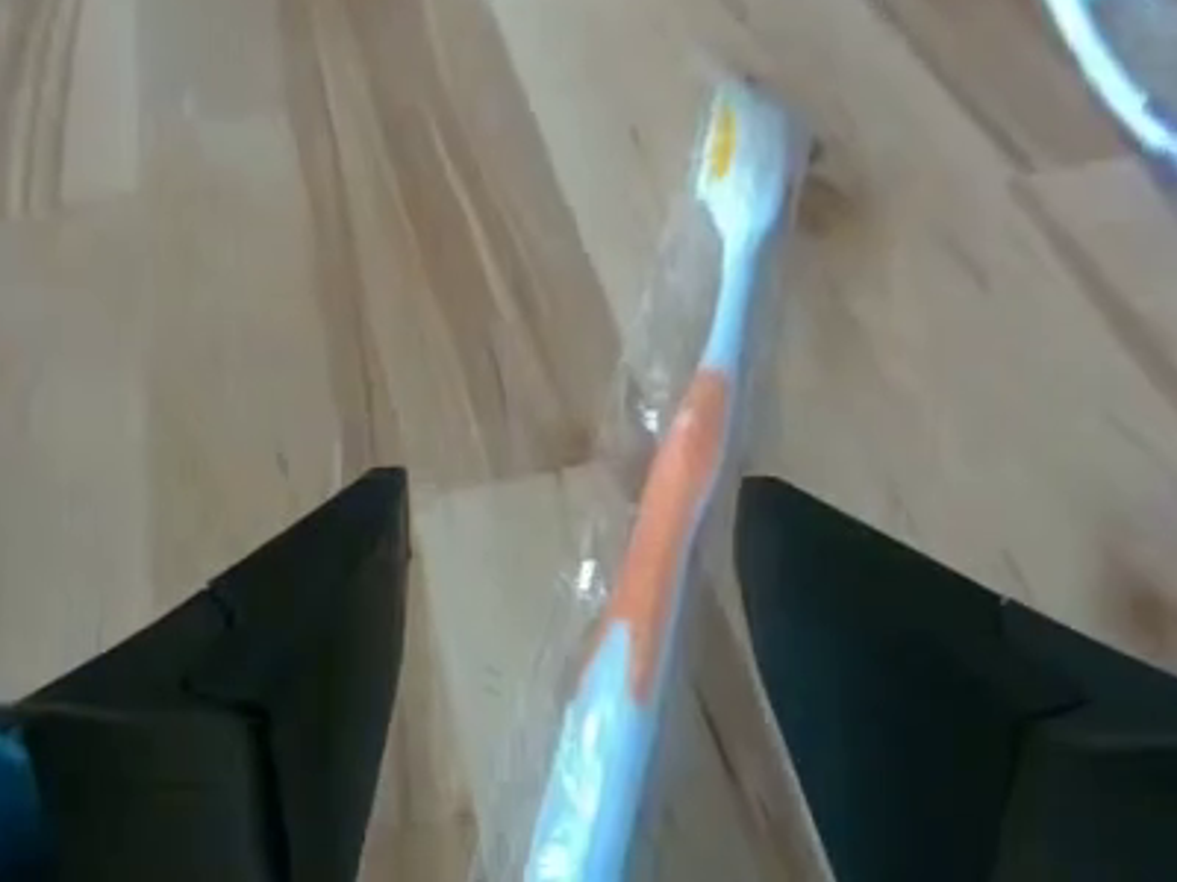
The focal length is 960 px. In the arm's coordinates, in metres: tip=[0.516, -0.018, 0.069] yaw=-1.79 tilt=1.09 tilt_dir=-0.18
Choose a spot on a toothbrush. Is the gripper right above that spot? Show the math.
Toothbrush: pixel (610, 724)
Where the gripper would land: (579, 692)
Offset right in the picture ≈ 0.004 m
Offset up in the picture ≈ -0.005 m
Picture right, in the arm's axes = (cos(yaw), sin(yaw)) = (cos(-1.79), sin(-1.79)) = (-0.217, -0.976)
Picture up, in the arm's axes = (-sin(yaw), cos(yaw)) = (0.976, -0.217)
Move = offset right * picture right + offset up * picture up = 0.004 * (-0.217, -0.976) + (-0.005) * (0.976, -0.217) = (-0.006, -0.003) m
New position = tip + move = (0.516, -0.018) + (-0.006, -0.003) = (0.510, -0.021) m
Length of the move = sqrt((-0.006)^2 + (-0.003)^2) = 0.007 m
Lined up (within 0.02 m)? 0.007 < 0.02, so yes
